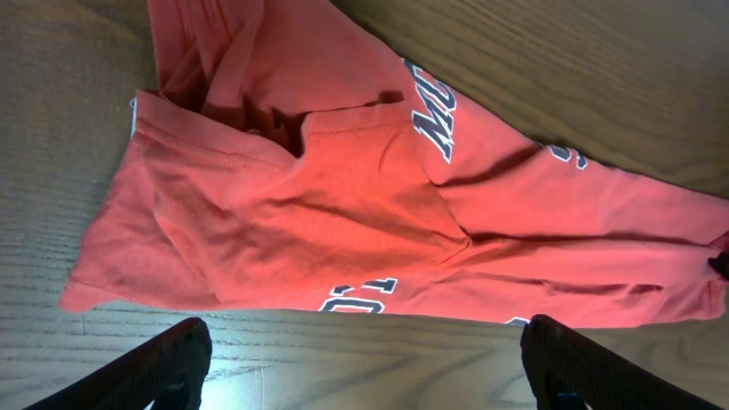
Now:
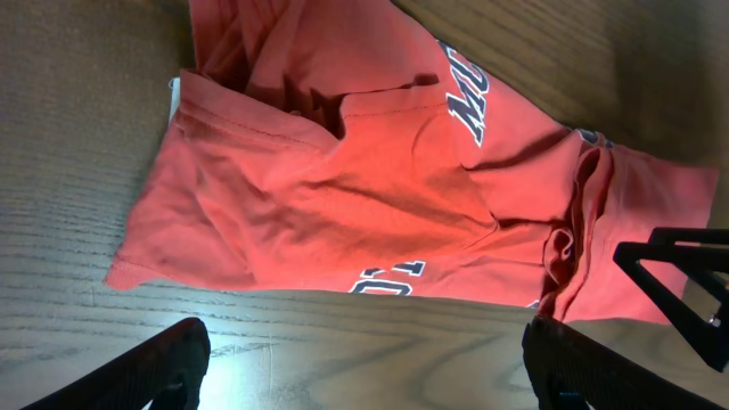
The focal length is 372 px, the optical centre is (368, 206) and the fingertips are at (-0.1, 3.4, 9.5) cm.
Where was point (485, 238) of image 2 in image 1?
[458, 254]
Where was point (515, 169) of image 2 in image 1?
[486, 184]
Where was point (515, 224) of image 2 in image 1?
[488, 240]
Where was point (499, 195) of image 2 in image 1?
[470, 211]
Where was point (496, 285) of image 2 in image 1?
[471, 301]
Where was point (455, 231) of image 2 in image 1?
[425, 247]
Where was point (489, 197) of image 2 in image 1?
[460, 213]
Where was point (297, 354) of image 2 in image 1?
[289, 376]
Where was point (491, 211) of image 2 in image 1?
[462, 227]
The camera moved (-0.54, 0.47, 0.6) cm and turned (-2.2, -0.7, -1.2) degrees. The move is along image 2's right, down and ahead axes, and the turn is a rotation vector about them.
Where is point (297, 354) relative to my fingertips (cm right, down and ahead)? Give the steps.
Same point in image 1: (289, 376)
Lens distortion: small
Without the rotation = (289, 376) rotated by (2.2, 0.7, 1.2) degrees = (292, 357)
Disparity in x = 292 − 297 = -5 px, too small to triangulate
Estimated depth ≈ 24.9 cm
Right of the camera = (x − centre x) × depth / focal length = (297 − 368) × 24.9 / 372 = -4.8 cm
Down from the camera = (y − centre y) × depth / focal length = (354 − 206) × 24.9 / 372 = 9.9 cm
From the fingertips = (right, down, depth) − fingertips = (-4.8, 9.9, 24.9) − (-0.1, 3.4, 9.5) = (-4.7, 6.5, 15.4) cm
Would closing now pinch that exact spot? no
